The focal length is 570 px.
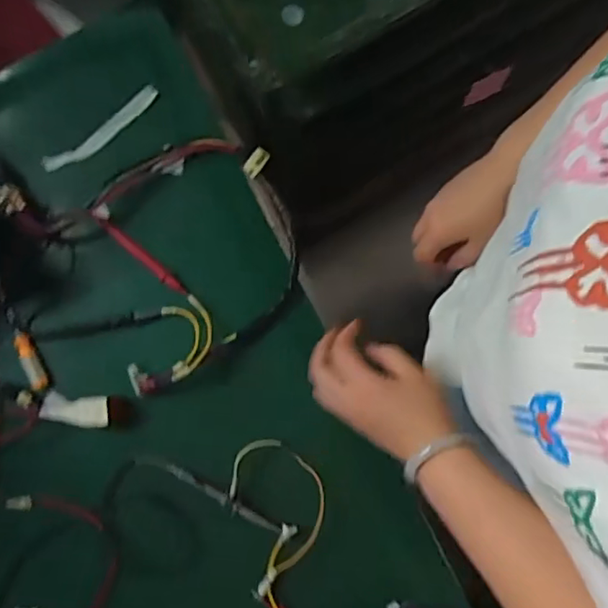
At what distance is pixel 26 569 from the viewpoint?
563 millimetres

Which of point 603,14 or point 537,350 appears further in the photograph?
point 603,14

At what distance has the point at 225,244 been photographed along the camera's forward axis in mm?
598

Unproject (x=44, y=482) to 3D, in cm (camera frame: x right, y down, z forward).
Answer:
(-25.6, 17.6, 56.5)

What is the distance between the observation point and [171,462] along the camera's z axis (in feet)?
1.883

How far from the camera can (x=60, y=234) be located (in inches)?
22.63

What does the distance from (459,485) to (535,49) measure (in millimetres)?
736

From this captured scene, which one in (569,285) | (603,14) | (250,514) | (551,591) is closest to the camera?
(569,285)

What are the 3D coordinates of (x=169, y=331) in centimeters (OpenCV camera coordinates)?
(-13.6, 2.7, 57.9)

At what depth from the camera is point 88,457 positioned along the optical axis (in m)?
0.567

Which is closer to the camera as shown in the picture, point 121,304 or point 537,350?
point 537,350

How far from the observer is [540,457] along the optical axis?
262mm

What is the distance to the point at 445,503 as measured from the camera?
427 millimetres

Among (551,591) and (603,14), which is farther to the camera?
(603,14)

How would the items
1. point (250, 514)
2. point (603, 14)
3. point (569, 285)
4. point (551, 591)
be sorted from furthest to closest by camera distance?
point (603, 14), point (250, 514), point (551, 591), point (569, 285)

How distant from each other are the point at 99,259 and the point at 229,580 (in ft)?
1.165

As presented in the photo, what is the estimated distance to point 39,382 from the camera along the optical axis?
58.1 cm

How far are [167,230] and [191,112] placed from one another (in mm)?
142

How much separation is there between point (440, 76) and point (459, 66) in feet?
0.107

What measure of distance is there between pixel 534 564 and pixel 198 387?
1.090 ft

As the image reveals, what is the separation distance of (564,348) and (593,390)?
0.90 inches

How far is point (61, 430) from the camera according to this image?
561 millimetres

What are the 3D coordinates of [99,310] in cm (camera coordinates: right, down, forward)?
(-21.1, 0.6, 59.0)
